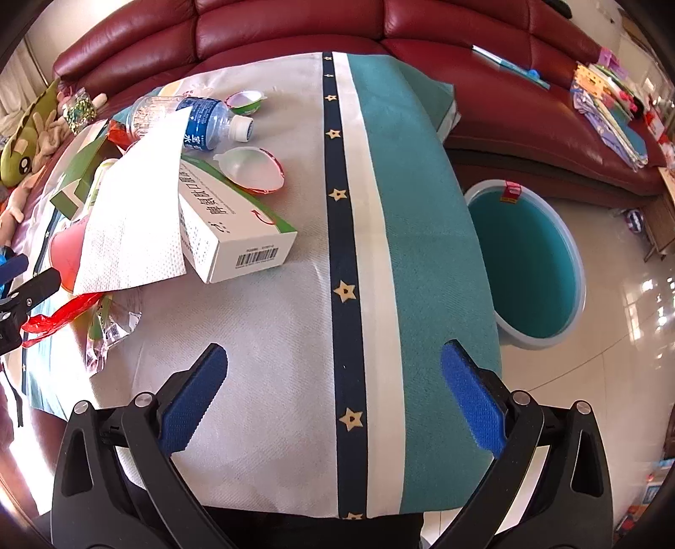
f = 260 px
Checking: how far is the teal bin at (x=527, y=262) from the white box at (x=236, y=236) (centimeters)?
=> 45.0
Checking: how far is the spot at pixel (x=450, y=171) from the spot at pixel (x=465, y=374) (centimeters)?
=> 21.5
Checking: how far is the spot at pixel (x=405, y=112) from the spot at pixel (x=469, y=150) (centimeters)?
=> 36.1
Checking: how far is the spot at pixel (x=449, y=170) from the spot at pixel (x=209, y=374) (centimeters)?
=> 26.3
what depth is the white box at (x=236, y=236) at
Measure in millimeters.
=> 134
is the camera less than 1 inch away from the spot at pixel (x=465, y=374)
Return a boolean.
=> false
